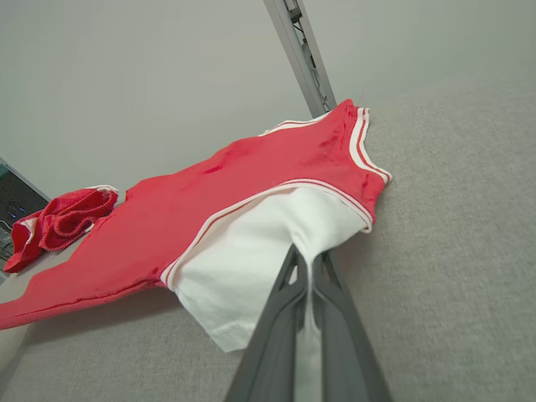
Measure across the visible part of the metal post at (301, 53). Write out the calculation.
Physical size: about 6.8 cm
Edges: (288, 59), (317, 46)
Apparent size = sqrt((317 - 288)^2 + (59 - 46)^2) = 32 px
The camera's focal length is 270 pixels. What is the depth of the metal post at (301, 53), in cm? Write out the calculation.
Depth = focal length * physical size / apparent size = 270 * 6.8 / 32 = 57.4 cm
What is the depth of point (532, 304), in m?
0.131
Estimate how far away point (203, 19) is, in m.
0.569
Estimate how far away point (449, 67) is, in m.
0.588
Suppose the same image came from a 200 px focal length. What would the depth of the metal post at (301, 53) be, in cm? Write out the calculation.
Depth = focal length * physical size / apparent size = 200 * 6.8 / 32 = 42.5 cm
